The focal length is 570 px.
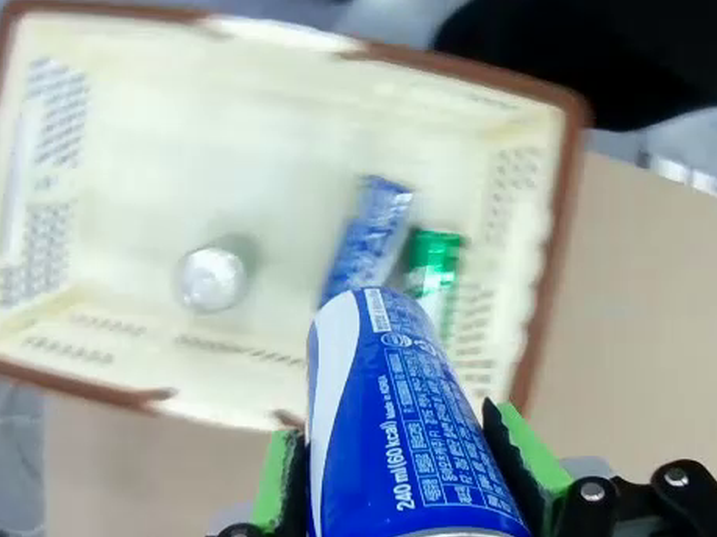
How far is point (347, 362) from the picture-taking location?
5.99 inches

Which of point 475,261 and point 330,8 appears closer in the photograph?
point 475,261

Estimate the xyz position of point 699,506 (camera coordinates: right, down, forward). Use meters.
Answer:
(0.064, 0.045, 0.087)

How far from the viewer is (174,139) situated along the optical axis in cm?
50.6

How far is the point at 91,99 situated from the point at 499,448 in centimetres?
49.6

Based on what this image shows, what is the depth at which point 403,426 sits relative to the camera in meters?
0.12

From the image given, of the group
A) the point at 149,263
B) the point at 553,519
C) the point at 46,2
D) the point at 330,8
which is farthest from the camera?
the point at 330,8

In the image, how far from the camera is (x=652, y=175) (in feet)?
1.78

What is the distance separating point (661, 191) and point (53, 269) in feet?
2.03

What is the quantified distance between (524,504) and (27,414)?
1699mm

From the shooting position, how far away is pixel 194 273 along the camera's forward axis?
395 mm

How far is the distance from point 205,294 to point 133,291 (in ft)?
0.54

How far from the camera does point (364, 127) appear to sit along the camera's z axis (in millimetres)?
517

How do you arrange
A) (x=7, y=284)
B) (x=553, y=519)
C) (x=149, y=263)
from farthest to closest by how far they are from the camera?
(x=149, y=263) > (x=7, y=284) > (x=553, y=519)

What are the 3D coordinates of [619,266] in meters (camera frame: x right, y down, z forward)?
(0.274, -0.003, 0.554)

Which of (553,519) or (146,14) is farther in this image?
(146,14)

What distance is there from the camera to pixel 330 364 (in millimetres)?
156

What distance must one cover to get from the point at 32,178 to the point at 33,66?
9.5 cm

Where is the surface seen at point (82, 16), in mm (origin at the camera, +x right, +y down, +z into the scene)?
(-179, -164, 314)

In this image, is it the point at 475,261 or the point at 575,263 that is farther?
the point at 575,263

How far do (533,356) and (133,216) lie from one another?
38.0 cm

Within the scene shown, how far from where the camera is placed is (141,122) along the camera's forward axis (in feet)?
1.65

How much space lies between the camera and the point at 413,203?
528mm
